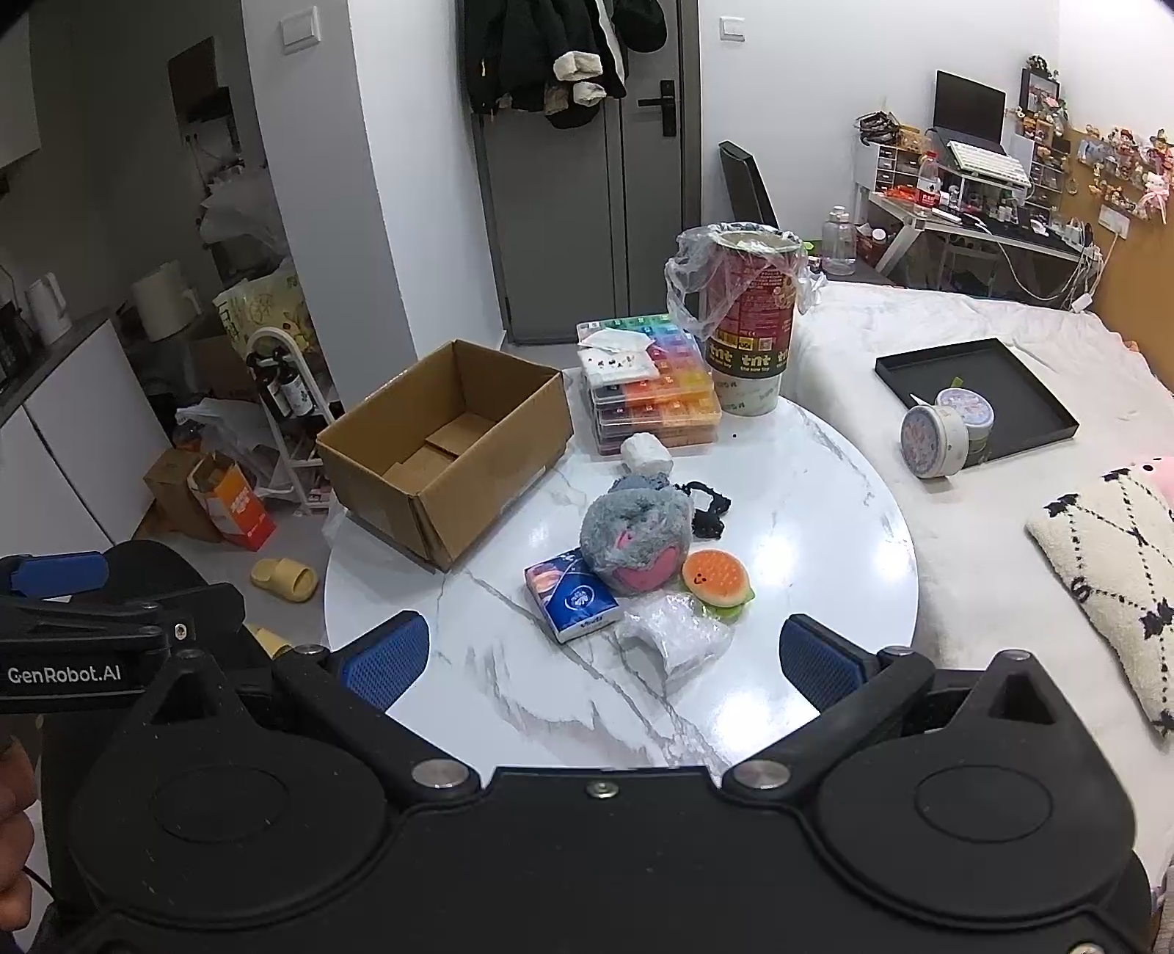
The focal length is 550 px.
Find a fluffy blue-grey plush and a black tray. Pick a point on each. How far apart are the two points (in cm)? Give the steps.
Fluffy blue-grey plush: at (637, 531), depth ≈ 42.2 cm
Black tray: at (1029, 415), depth ≈ 95.8 cm
Offset in the image plane ≈ 96.1 cm
Depth offset = 95.8 − 42.2 = 53.6 cm
Total distance = √(offset in the image plane² + depth offset²) = √(96.1² + 53.6²) = 110.0 cm
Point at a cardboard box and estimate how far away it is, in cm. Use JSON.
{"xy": [483, 455], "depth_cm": 45.8}
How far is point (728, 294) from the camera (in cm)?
50.7
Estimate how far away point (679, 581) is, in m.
0.44
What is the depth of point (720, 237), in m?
0.52
